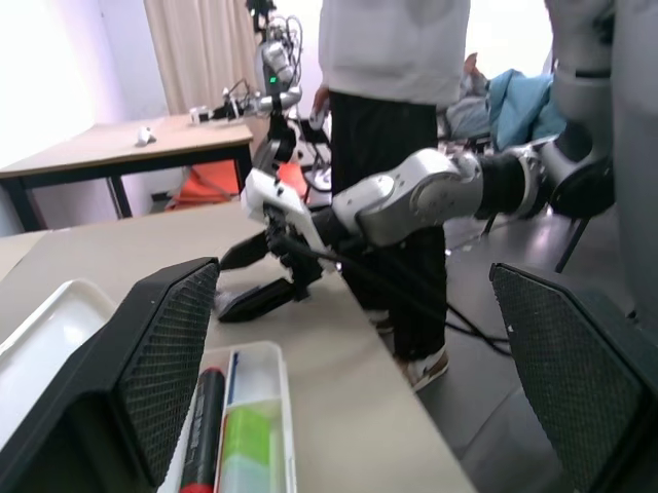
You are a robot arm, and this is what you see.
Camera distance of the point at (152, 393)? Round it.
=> 7 centimeters.
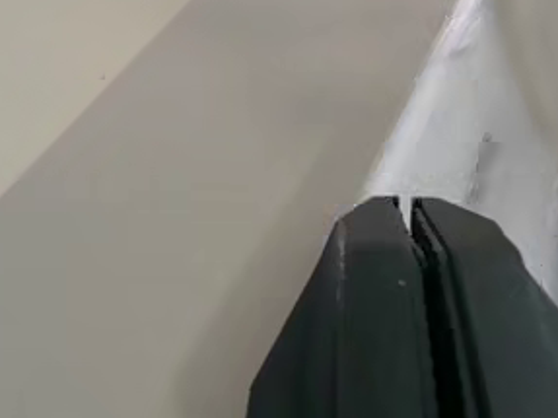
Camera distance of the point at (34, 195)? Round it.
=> 31 centimeters.
